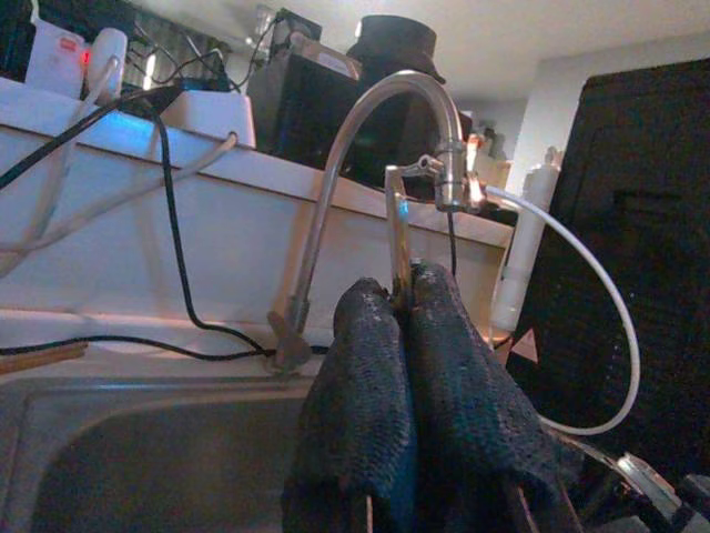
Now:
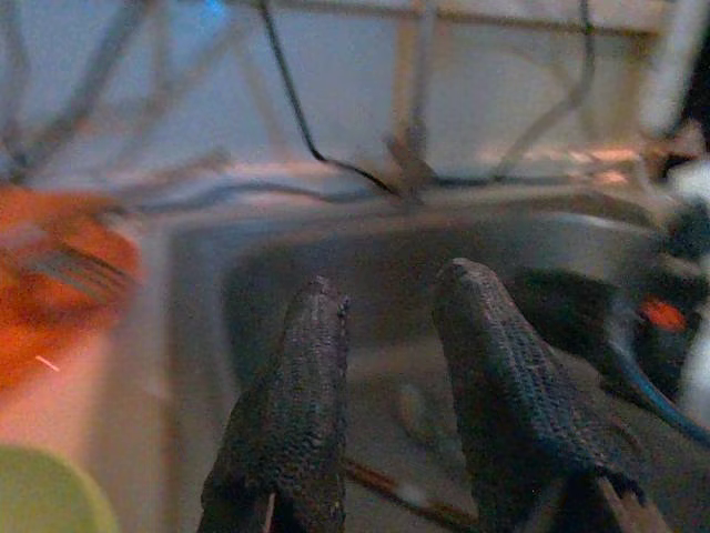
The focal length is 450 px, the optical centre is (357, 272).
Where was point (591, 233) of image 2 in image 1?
hidden
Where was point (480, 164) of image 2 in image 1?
hidden
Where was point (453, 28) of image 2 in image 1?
[344, 219]
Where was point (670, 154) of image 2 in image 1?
[511, 353]
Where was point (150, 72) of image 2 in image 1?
[33, 214]
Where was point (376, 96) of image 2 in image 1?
[267, 266]
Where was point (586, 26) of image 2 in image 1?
[452, 235]
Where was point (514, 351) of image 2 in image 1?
on the gripper
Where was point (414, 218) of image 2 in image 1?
[286, 389]
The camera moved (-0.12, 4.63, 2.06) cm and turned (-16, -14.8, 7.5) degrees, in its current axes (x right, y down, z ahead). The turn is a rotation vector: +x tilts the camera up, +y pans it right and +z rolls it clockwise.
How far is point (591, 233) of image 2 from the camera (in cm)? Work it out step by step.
Same point in image 1: hidden, so can't triangulate
Estimated depth ≈ 52.0 cm
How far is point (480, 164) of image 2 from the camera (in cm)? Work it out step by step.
Same point in image 1: hidden, so can't triangulate
Estimated depth ≈ 59.0 cm
